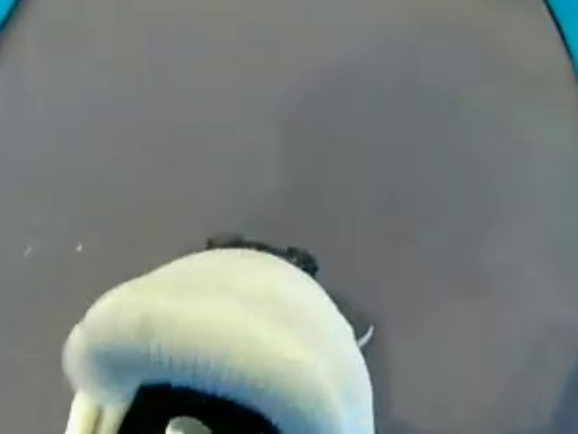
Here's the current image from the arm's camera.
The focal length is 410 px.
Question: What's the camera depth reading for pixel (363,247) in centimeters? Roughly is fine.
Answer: 17 centimeters

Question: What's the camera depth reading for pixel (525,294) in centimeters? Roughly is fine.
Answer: 17 centimeters

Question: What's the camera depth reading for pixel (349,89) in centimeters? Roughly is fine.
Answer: 20 centimeters

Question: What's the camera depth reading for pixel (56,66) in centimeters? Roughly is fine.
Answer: 20 centimeters

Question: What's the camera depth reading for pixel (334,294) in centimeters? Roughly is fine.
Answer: 17 centimeters

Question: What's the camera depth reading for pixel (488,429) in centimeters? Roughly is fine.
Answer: 15 centimeters

